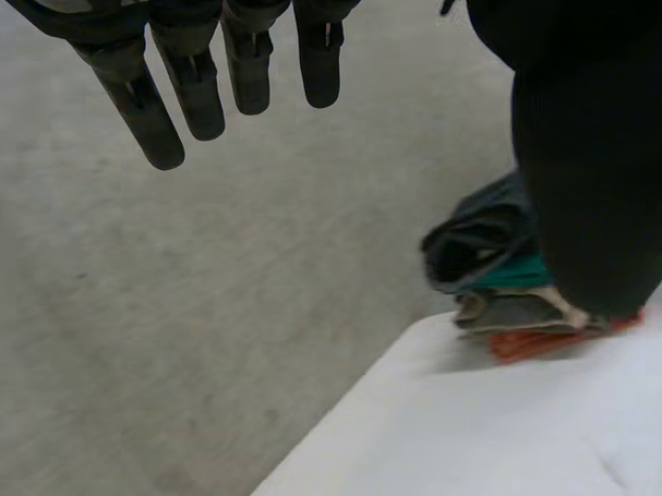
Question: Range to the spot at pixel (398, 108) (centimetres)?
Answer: 122.3 centimetres.

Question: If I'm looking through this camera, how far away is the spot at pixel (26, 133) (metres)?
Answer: 0.619 metres.

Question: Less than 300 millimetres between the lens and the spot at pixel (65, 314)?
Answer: No.

